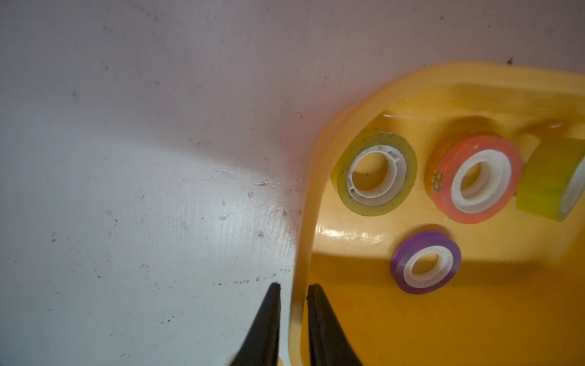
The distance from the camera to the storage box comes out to 0.084 m.
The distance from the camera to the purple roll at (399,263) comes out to 0.161 m.
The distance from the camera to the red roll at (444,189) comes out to 0.132 m.
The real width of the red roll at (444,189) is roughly 0.061 m.
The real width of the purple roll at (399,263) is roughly 0.054 m.
